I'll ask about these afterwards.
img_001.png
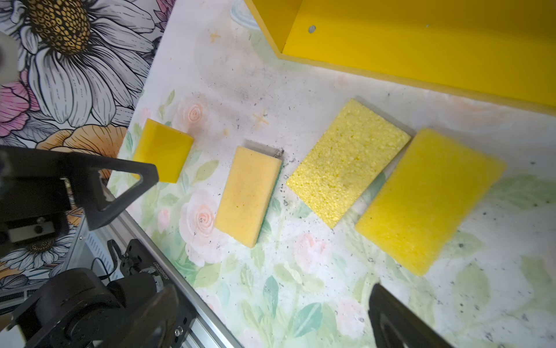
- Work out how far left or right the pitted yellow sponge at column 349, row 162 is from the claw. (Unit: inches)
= 3.5 right
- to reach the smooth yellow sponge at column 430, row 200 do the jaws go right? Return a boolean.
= true
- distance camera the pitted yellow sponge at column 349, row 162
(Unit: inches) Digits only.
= 8.5
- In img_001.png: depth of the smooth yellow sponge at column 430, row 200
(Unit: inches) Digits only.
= 7.1
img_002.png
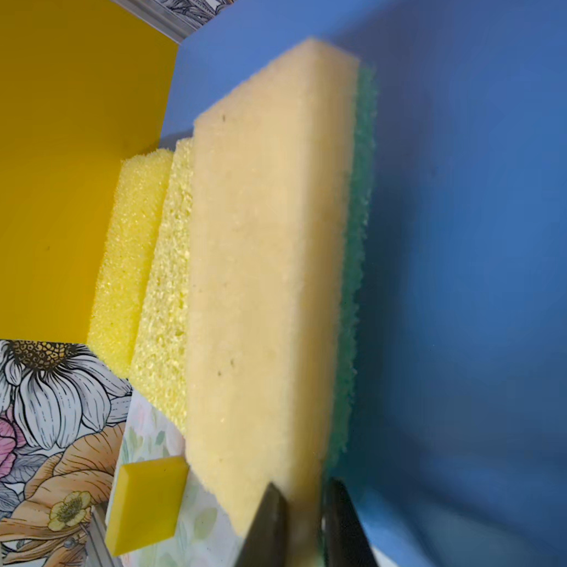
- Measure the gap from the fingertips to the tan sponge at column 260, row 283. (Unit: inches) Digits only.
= 2.1
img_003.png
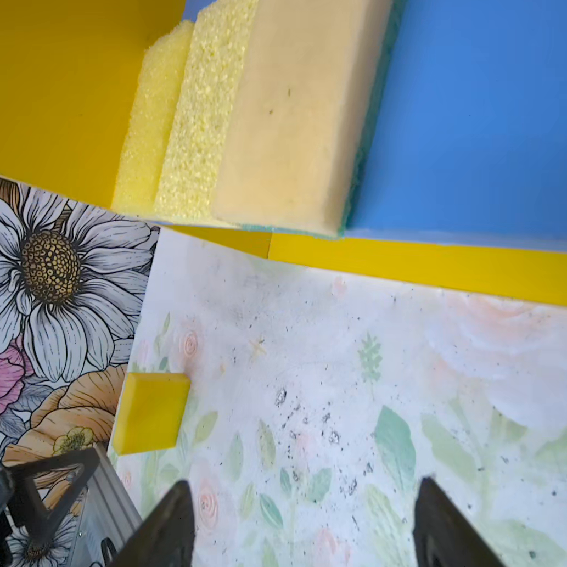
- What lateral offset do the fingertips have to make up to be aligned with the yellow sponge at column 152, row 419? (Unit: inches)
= 6.9 left
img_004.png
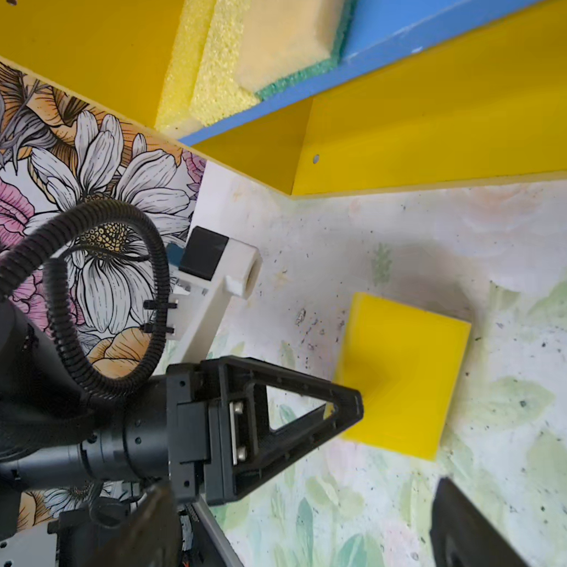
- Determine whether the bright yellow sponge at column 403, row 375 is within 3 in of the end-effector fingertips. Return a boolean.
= false
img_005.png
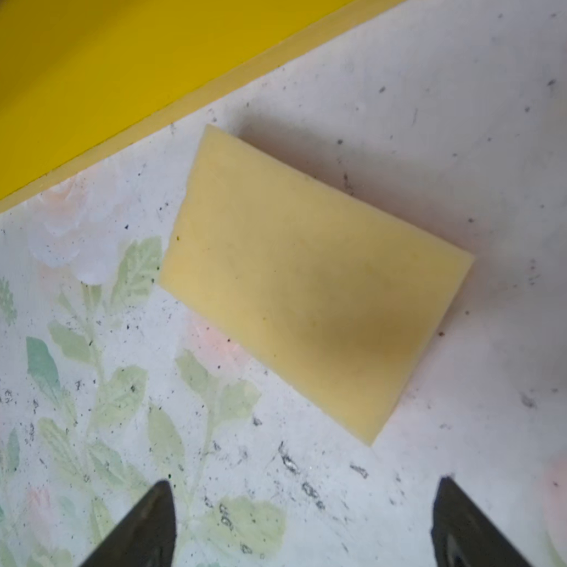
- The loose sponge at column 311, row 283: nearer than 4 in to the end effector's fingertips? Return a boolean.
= true
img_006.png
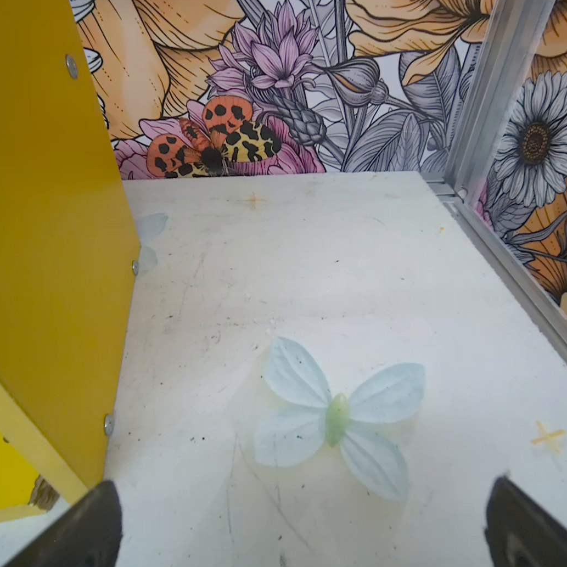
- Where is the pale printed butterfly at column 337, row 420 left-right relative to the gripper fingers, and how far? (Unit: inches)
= 0.9 right
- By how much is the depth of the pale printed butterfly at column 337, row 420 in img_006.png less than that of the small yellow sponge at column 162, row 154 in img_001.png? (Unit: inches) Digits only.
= 3.6
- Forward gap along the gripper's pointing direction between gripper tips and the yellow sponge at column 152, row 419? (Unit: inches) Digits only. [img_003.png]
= 10.5
